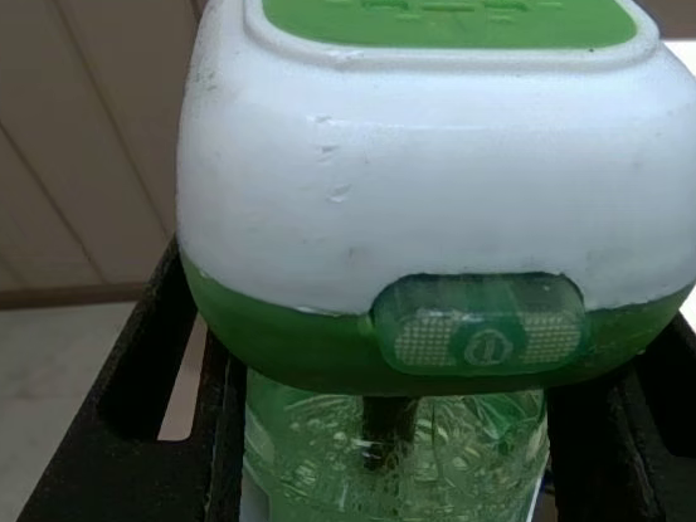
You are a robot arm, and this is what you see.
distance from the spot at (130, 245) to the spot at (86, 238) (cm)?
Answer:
approx. 6.3 cm
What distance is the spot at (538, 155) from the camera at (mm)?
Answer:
approx. 73 mm
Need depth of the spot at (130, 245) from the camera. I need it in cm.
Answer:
approx. 119.5 cm
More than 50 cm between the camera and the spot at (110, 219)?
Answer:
yes
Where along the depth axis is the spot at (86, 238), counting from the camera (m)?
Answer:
approx. 1.171 m
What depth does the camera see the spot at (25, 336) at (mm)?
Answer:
approx. 1316 mm
